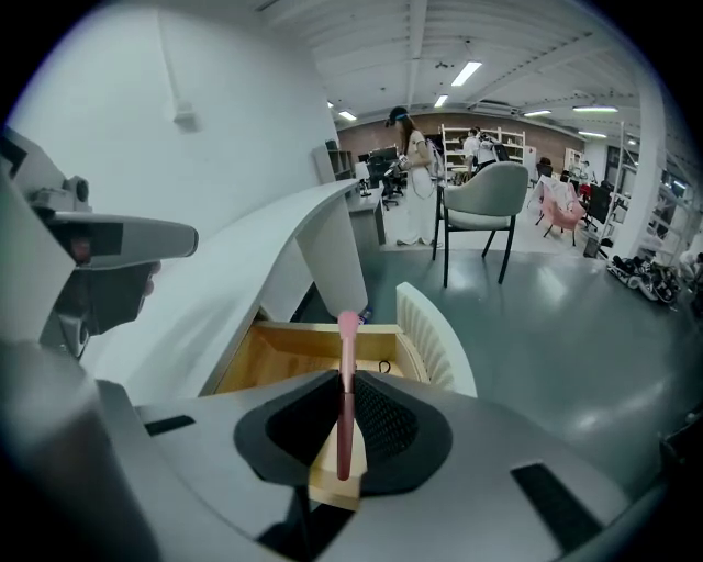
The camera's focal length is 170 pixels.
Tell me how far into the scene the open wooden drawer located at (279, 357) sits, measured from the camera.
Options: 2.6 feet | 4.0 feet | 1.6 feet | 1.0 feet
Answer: 1.0 feet
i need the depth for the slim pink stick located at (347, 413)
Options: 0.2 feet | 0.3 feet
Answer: 0.3 feet
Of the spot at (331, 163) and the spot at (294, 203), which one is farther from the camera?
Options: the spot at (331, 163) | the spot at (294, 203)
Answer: the spot at (331, 163)
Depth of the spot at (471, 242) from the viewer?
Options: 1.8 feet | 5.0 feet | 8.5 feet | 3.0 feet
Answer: 5.0 feet
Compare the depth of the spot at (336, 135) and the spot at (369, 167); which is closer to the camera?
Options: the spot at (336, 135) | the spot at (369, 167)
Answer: the spot at (336, 135)
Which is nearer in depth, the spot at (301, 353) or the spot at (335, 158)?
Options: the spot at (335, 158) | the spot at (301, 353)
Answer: the spot at (301, 353)
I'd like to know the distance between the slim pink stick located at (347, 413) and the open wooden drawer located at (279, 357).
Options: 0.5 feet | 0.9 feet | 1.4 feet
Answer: 0.9 feet
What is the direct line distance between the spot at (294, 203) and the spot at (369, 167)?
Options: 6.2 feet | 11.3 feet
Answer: 11.3 feet
